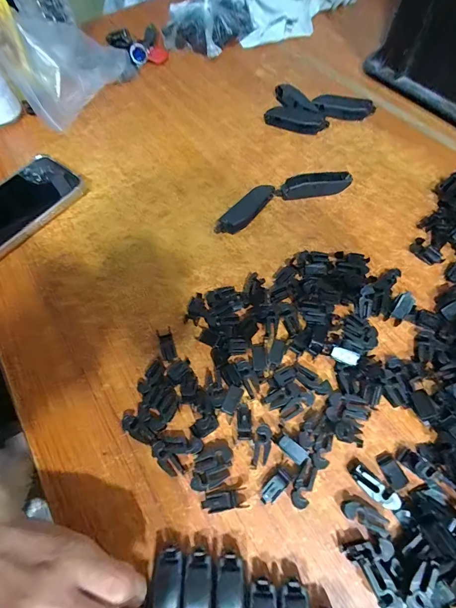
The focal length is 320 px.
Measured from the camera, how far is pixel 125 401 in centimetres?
24.6

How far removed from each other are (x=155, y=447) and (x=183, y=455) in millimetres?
22

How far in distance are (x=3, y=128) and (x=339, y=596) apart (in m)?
0.567

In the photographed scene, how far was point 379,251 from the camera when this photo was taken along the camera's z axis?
0.301m

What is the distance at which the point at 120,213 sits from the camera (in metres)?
0.334

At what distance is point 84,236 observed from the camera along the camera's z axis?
32.2 centimetres

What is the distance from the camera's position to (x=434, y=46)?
1.204 feet

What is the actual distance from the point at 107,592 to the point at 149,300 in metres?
0.197

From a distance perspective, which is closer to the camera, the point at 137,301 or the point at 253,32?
the point at 137,301

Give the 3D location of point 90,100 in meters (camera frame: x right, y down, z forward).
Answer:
(-0.181, -0.267, 0.419)

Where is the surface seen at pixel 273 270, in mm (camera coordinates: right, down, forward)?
(43, -31, 296)

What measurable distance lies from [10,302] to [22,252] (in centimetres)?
5.5

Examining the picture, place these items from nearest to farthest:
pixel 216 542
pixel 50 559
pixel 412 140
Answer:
pixel 50 559, pixel 216 542, pixel 412 140

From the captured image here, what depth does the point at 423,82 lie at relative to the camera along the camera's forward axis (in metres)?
0.389

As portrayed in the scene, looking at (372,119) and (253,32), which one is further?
(253,32)

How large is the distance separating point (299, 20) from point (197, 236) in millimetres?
449

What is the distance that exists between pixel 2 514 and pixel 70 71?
52.5 centimetres

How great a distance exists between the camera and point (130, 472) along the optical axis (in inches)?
8.78

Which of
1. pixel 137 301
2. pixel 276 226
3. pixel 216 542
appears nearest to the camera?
pixel 216 542

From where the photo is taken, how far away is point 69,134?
1.299 ft

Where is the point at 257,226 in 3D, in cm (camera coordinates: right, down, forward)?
(2.9, -7.8, 32.1)

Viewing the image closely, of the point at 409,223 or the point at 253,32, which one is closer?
the point at 409,223

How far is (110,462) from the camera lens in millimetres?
227
